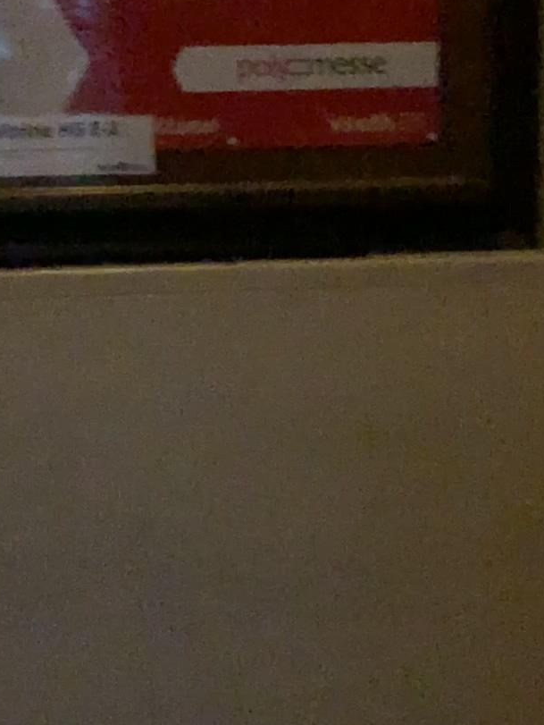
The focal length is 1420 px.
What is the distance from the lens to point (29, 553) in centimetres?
197

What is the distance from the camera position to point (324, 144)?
6.37 ft

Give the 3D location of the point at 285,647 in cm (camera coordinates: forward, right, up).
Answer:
(203, 2, -39)

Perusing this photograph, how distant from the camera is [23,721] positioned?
80.0 inches

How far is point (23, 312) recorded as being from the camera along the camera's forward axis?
189 centimetres

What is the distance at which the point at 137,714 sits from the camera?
204cm

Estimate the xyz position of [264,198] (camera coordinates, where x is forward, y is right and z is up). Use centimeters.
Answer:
(188, -1, 22)

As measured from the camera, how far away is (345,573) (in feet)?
6.58

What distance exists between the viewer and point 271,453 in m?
1.95

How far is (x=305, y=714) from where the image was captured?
6.75 feet

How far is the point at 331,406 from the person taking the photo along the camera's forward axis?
1.94 metres
